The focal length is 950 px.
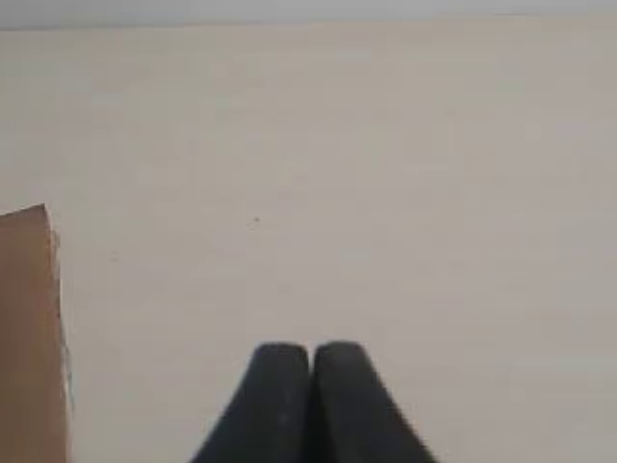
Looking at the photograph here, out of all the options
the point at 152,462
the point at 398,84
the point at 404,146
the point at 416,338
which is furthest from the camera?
the point at 398,84

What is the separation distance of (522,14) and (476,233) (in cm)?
27.3

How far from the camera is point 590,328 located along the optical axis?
0.41 meters

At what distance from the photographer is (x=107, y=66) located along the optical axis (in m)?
0.63

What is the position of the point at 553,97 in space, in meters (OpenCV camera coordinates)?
(0.148, -0.081, 0.574)

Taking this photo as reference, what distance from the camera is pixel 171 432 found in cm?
36.9

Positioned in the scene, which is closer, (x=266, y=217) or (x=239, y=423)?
(x=239, y=423)

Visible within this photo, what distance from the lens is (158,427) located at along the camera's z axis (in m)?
0.37

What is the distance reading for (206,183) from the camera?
51.2 centimetres

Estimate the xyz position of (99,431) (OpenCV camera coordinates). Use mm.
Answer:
(-79, 75, 371)

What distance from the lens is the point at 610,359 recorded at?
1.291 feet

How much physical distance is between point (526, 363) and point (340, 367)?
298 mm

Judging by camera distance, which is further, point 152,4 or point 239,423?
point 152,4

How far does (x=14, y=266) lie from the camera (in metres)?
0.44

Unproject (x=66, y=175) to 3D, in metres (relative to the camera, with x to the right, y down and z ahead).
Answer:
(-0.132, -0.031, 0.523)

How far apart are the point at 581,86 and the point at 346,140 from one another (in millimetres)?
158

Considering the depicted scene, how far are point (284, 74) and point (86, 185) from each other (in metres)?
0.16

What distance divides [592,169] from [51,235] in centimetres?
28.1

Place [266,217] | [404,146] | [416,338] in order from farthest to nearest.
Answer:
[404,146] → [266,217] → [416,338]

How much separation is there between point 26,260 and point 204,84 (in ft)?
0.67

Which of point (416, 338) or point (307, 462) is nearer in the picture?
point (307, 462)

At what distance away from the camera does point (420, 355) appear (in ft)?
1.31

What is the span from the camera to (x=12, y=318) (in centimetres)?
41.3
